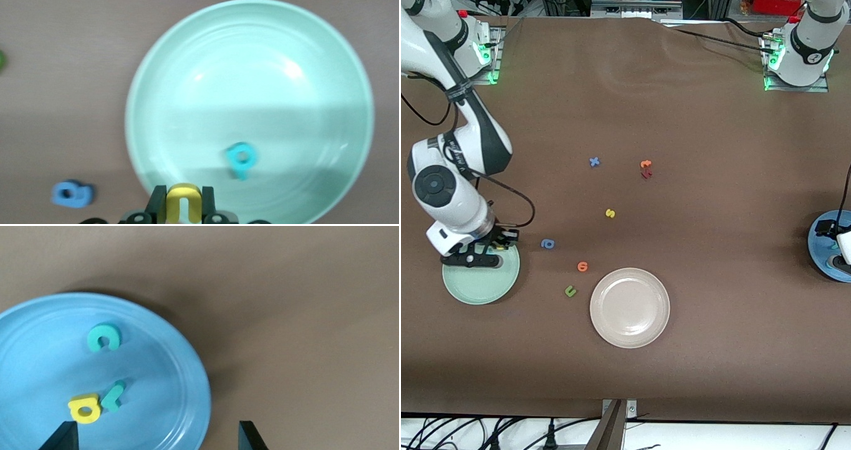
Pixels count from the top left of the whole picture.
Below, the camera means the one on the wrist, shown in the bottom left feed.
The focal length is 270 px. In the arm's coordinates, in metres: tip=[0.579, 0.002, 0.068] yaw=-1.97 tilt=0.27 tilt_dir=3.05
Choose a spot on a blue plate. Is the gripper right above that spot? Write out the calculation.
Blue plate: at (12, 355)
Spot straight below the gripper: (157, 370)
Offset right in the picture ≈ -0.111 m
Offset up in the picture ≈ 0.023 m
Picture right, in the arm's axes = (cos(yaw), sin(yaw)) = (cos(-1.97), sin(-1.97)) = (-0.389, -0.921)
Picture up, in the arm's axes = (-sin(yaw), cos(yaw)) = (0.921, -0.389)
Move = offset right × picture right + offset up × picture up = -0.111 × (-0.389, -0.921) + 0.023 × (0.921, -0.389) = (0.064, 0.093) m
Goal = tip + move = (0.579, 0.002) + (0.064, 0.093) = (0.643, 0.095) m
Distance to move = √(0.064² + 0.093²) = 0.113 m
Lined up (within 0.02 m)? 0.113 ≥ 0.02, so no
